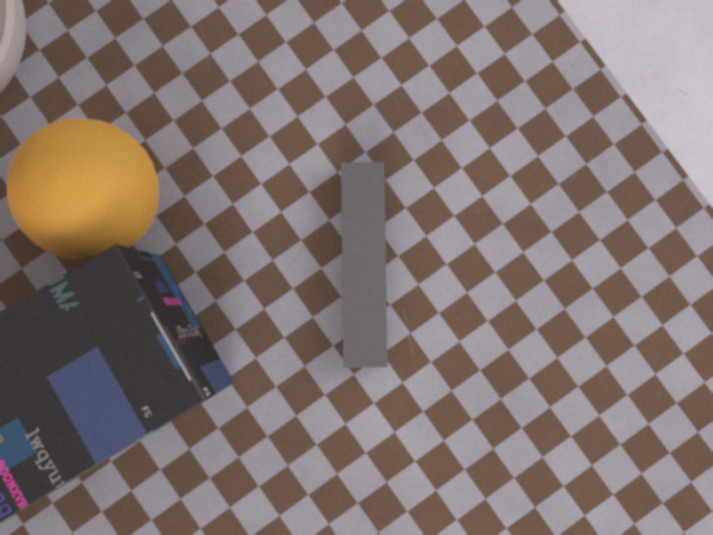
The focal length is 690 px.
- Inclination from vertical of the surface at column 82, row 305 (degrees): 90
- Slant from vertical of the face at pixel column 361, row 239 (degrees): 90
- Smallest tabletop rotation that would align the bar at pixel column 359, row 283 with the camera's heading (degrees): 1
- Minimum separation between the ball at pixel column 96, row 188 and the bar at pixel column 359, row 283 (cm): 8.8
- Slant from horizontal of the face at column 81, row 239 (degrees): 51
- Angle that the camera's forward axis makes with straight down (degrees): 3
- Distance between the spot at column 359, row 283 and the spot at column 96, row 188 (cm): 12.9
